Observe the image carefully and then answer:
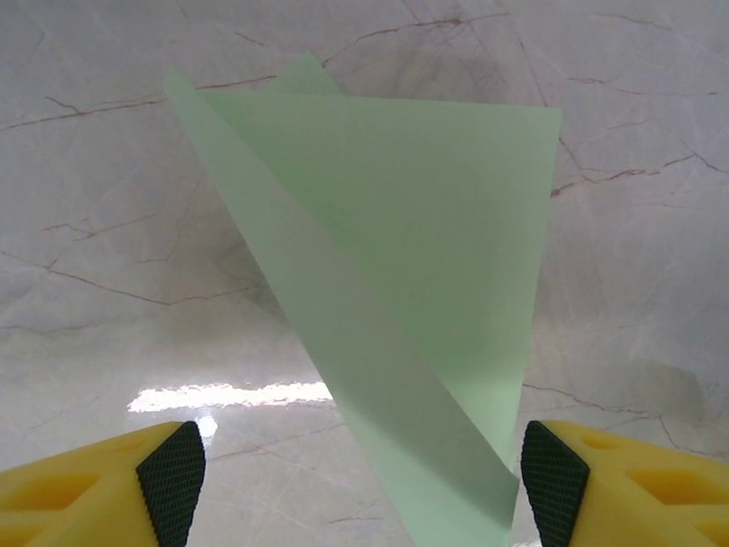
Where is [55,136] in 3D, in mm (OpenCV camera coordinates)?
(-73, -34, 107)

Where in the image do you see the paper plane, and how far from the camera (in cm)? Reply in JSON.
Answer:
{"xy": [422, 262], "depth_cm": 12.2}

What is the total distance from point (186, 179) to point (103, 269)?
32 mm

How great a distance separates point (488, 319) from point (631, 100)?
7.4 centimetres

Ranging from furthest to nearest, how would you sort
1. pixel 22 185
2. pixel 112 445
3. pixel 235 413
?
pixel 235 413 > pixel 22 185 > pixel 112 445

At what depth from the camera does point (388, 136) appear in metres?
0.114

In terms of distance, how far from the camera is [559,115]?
123 mm

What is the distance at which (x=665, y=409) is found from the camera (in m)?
0.152

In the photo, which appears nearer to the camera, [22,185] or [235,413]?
[22,185]

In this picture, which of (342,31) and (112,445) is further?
(342,31)

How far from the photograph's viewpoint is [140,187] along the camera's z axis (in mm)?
112

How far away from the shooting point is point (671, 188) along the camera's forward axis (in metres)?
0.133

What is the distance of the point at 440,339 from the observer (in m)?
0.128

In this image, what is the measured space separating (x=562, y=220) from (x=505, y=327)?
36 mm

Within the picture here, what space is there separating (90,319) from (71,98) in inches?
2.18

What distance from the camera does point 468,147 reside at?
0.391 feet

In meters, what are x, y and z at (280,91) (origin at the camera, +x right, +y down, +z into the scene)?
(-0.019, -0.046, 0.111)

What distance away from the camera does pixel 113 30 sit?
0.104 m
